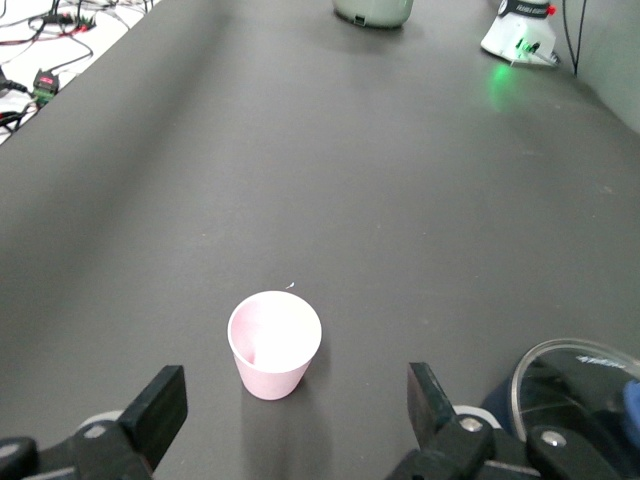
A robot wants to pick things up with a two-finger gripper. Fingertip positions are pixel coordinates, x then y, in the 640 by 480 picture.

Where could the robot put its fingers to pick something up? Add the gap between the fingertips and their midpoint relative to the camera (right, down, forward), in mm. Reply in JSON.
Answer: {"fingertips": [[221, 346], [323, 354]], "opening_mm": 90, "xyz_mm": [-44, 94, 342]}

